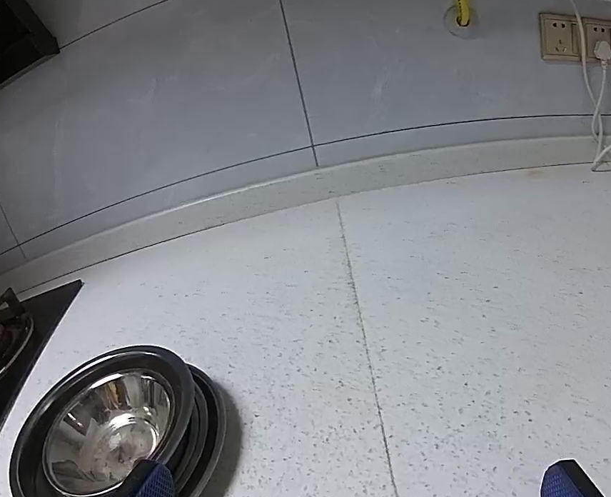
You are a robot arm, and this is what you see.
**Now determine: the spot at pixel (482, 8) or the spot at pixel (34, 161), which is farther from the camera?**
the spot at pixel (34, 161)

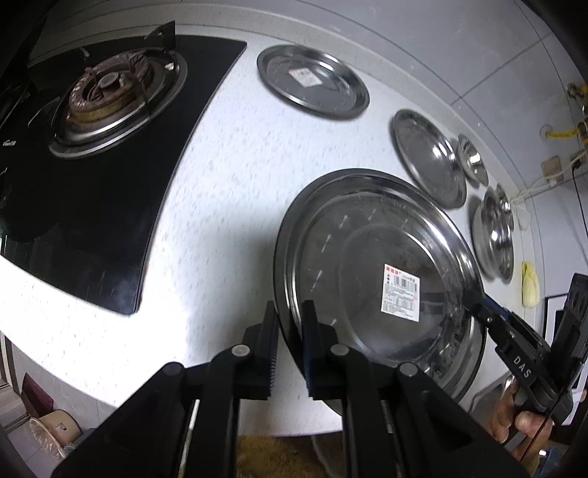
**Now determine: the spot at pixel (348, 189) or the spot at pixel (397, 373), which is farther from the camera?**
the spot at pixel (348, 189)

